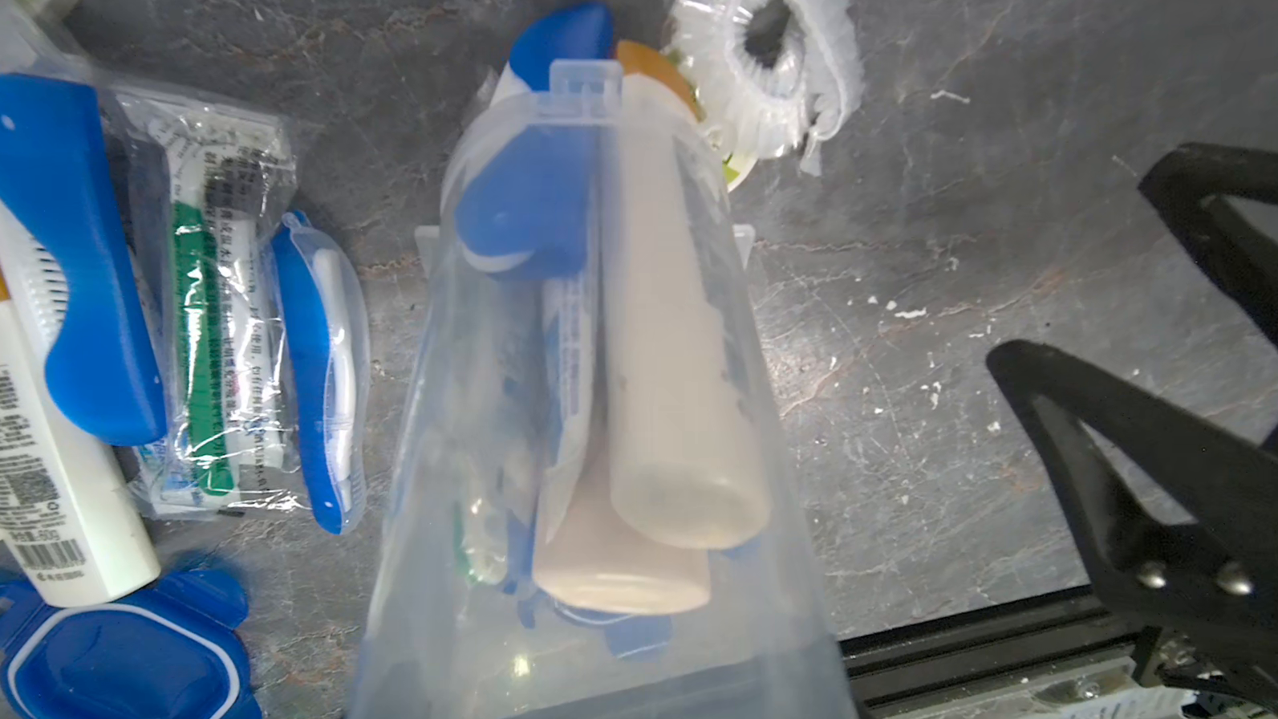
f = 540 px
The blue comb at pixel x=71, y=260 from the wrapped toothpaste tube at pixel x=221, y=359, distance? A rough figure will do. 0.04m
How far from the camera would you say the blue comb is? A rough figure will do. 0.14m
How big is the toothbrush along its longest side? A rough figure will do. 0.10m
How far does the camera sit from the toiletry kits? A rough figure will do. 0.16m
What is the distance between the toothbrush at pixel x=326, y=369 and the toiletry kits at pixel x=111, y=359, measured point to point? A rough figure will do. 0.06m
